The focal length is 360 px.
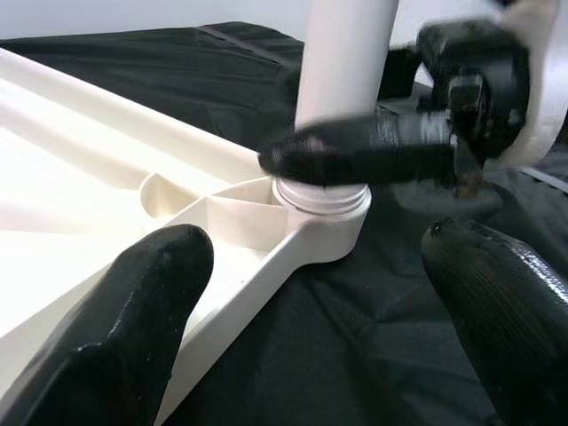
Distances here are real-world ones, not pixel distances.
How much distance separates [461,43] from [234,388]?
0.153 meters

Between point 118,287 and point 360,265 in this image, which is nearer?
point 118,287

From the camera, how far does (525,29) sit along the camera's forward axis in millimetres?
117

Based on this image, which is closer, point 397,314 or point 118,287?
point 118,287

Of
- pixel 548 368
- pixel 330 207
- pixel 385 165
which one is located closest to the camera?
pixel 548 368

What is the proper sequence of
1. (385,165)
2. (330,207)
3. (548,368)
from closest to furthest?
(548,368) → (385,165) → (330,207)

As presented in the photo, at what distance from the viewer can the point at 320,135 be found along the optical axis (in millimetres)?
120

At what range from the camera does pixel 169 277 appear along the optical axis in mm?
74

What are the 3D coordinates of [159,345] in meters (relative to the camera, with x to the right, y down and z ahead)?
(-0.024, 0.025, 0.069)

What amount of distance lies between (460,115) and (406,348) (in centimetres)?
10.5

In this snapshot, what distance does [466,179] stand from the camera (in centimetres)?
11.8

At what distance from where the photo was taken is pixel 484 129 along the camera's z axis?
12.3 cm

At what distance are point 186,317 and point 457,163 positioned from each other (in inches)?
3.78

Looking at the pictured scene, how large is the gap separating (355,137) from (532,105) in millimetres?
59

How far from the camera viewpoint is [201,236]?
0.094 metres

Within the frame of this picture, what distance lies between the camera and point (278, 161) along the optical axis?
0.419ft

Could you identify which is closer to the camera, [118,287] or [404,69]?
[118,287]

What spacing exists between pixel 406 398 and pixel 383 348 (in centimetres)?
2.4

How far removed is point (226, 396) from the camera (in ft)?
0.468

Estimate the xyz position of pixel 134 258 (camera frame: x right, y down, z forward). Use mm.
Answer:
(-31, 9, 72)

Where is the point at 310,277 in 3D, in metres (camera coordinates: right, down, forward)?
(0.012, 0.034, 0.197)

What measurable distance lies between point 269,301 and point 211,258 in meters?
0.087

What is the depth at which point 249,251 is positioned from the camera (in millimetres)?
196
